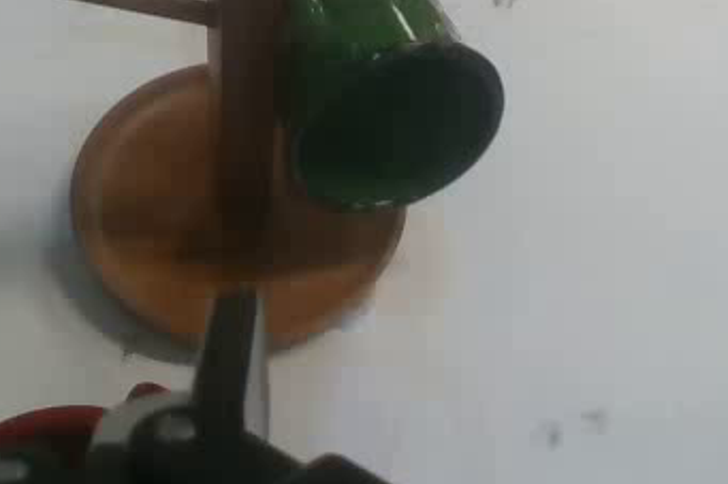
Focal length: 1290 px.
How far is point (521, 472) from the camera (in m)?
0.524
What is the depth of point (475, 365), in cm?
55.2
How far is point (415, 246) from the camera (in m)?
0.587
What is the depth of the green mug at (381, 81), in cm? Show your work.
Physical span ≈ 8.2 cm
Endpoints: (280, 96), (492, 65)
Span in the image = √((492 − 280)² + (96 − 65)²) = 214 px
Depth = focal length × physical span ÷ span in the image = 1290 × 8.2 ÷ 214 = 49.4 cm
